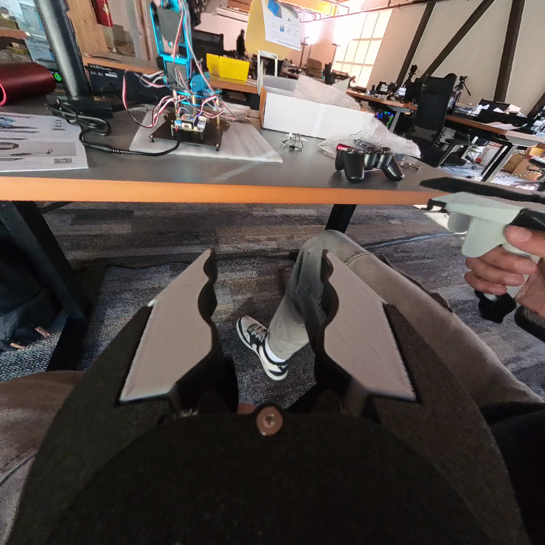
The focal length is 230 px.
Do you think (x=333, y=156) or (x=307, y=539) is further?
(x=333, y=156)

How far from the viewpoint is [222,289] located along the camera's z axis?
3.735 feet

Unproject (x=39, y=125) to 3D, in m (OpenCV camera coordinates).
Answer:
(-0.421, -0.267, 0.413)

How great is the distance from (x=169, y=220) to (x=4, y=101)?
3.441 feet

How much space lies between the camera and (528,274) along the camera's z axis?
0.247 m

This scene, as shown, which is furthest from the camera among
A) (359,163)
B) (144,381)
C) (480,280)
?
(359,163)

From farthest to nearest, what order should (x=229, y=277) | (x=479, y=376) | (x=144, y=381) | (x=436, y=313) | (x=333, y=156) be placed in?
1. (x=229, y=277)
2. (x=333, y=156)
3. (x=436, y=313)
4. (x=479, y=376)
5. (x=144, y=381)

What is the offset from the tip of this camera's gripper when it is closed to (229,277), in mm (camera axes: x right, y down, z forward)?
(-228, 41, 1052)

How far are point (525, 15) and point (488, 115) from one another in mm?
4835

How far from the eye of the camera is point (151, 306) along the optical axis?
8.9 cm

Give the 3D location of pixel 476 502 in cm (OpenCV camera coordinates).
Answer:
(3.9, 4.4, 4.3)

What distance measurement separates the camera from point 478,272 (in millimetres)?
266

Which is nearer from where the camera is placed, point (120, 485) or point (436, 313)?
point (120, 485)

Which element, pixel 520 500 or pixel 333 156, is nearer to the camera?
pixel 520 500

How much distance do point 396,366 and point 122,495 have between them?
7.0 cm

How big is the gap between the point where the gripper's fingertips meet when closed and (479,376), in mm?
374

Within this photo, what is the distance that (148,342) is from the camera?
74mm

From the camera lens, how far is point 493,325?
4.104 ft

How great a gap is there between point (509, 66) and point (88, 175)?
7925mm

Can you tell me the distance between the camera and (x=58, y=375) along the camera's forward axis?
0.884ft

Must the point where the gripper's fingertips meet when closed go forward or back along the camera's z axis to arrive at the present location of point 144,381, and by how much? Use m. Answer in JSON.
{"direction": "back", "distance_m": 0.089}

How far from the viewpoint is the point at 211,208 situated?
1695 millimetres

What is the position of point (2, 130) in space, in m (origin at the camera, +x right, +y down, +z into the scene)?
(-0.433, -0.226, 0.366)

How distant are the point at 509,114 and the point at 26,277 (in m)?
3.628

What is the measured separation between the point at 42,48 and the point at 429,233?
4933mm

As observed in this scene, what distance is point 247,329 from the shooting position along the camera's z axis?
0.900m

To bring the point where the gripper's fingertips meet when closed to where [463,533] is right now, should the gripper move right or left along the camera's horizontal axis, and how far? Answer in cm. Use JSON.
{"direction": "right", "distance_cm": 3.1}
